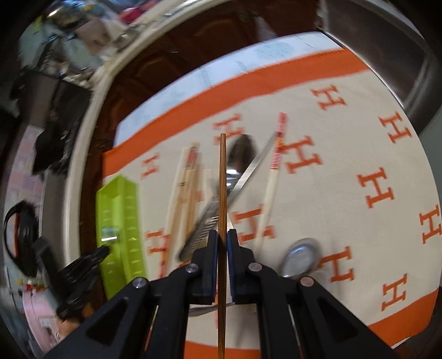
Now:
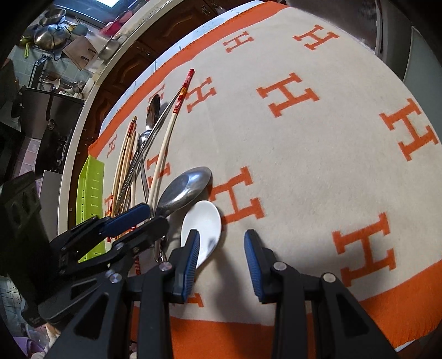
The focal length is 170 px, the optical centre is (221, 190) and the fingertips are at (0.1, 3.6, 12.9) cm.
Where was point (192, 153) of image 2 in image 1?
[301, 223]
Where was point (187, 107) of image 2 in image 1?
[288, 166]
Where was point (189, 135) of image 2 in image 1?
[296, 203]
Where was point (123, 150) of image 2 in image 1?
[180, 183]
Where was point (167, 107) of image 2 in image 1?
[260, 155]
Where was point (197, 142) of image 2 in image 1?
[306, 214]
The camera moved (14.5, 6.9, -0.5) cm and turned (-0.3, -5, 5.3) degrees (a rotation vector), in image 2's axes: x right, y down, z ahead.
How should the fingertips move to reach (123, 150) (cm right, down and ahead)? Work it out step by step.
In image 1: (180, 183)
Lens distortion: too large to triangulate
Depth ~ 27.3 cm
Right of the camera ~ -18.5 cm
Down from the camera ~ -7.6 cm
From the fingertips = (right, down, depth) - fingertips = (-18.5, -7.6, 27.3) - (0.1, 3.6, 12.9) = (-18.6, -11.2, 14.4) cm
Between the fingers? no
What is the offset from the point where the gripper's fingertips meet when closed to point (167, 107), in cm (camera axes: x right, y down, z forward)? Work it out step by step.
In image 1: (260, 155)
Lens distortion: too large to triangulate
Depth ~ 22.0 cm
Right of the camera ~ -8.0 cm
Down from the camera ~ -12.3 cm
From the fingertips = (right, down, depth) - fingertips = (-8.0, -12.3, 22.0) - (0.1, 3.6, 12.9) = (-8.1, -15.9, 9.1) cm
Between the fingers? no
